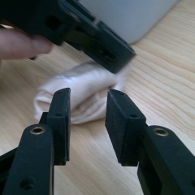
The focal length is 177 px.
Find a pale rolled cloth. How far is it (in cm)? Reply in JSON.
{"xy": [81, 95], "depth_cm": 13.1}
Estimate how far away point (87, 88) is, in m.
0.136
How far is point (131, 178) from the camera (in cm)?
12.8
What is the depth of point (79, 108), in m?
0.149
